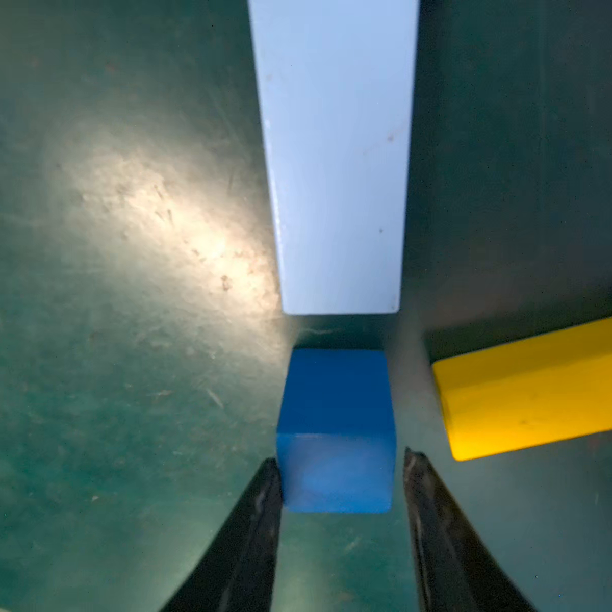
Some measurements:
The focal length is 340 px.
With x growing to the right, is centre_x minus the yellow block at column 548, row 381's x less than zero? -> yes
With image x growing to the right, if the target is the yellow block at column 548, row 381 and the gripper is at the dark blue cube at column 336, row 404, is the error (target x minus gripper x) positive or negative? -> positive
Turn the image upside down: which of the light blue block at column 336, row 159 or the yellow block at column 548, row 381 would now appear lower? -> the light blue block
